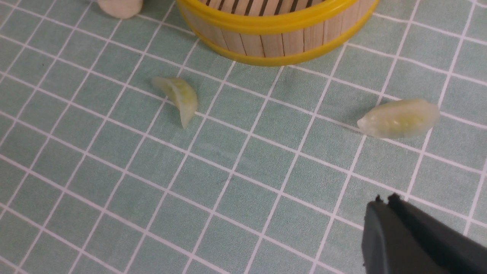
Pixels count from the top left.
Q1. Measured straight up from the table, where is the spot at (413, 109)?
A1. It's 2.7cm up.

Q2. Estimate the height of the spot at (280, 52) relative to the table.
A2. It's 2.2cm up.

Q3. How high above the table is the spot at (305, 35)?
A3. Its height is 4.1cm.

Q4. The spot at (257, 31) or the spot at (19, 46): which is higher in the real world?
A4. The spot at (257, 31) is higher.

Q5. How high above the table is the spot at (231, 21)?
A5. It's 6.2cm up.

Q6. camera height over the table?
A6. It's 30.4cm up.

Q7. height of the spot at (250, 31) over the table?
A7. Its height is 5.6cm.

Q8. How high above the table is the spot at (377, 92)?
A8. It's 0.0cm up.

